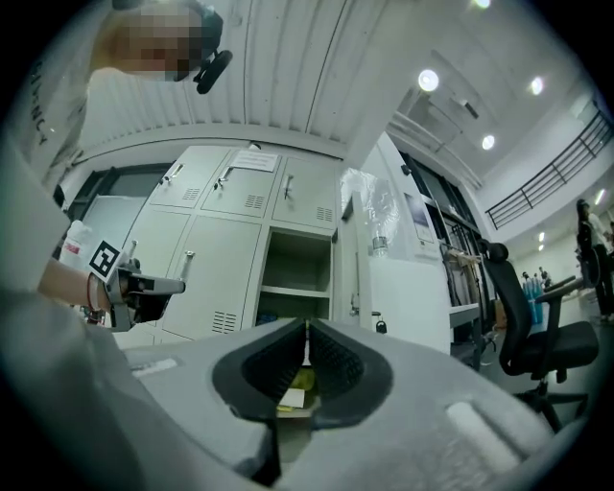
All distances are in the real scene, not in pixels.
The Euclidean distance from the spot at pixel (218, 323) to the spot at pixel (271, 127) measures 195.1 centimeters.
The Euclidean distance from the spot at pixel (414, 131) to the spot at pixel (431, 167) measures 120.1 centimeters.
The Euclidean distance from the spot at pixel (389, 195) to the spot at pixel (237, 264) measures 98.5 centimeters.
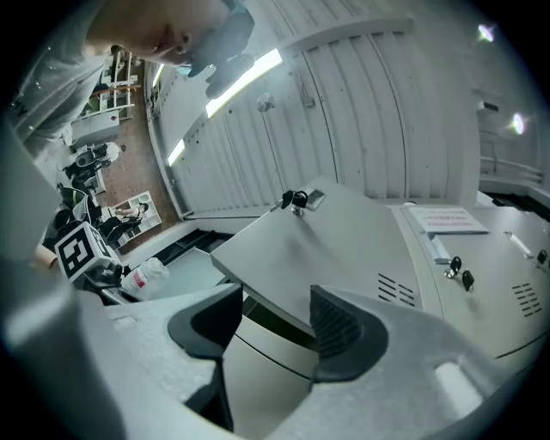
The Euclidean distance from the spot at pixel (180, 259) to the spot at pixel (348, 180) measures 300.6 centimeters.
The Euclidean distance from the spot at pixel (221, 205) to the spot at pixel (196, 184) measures 105.5 centimeters.
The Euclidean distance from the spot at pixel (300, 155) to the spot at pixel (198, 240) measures 263.4 centimeters.
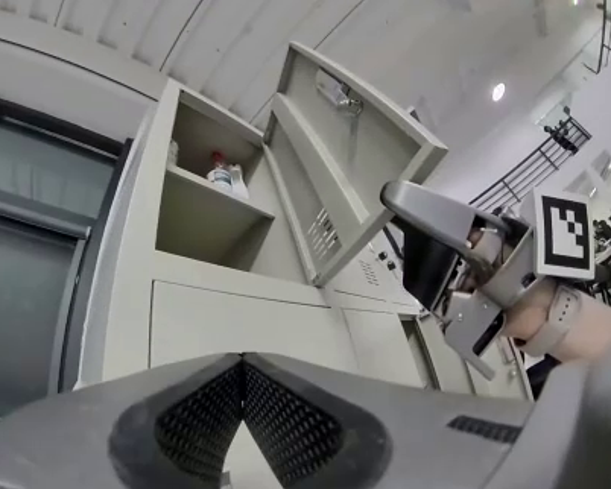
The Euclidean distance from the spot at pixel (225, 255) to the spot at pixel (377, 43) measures 177.9 centimeters.
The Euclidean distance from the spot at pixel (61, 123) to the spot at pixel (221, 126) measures 121.0 centimeters.
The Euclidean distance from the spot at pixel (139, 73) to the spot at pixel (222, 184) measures 121.2 centimeters.
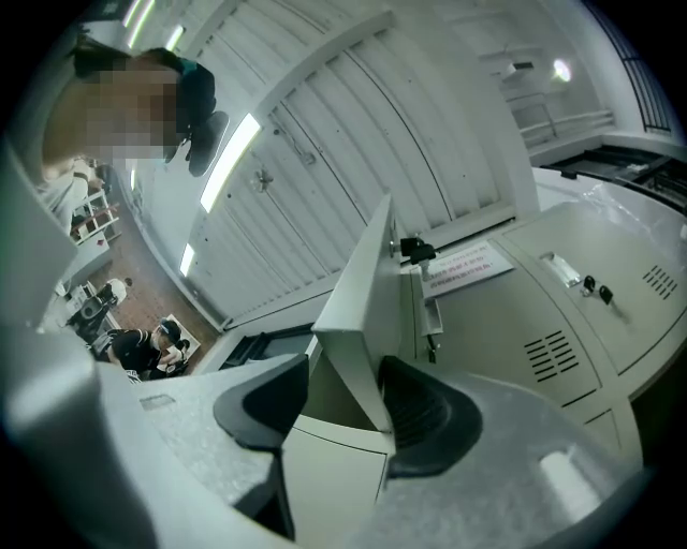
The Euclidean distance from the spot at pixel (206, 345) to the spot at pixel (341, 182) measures 490.8 centimeters.
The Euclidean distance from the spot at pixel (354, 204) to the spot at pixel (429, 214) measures 69.9 centimeters.
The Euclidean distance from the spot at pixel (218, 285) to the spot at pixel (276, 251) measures 220.7 centimeters.
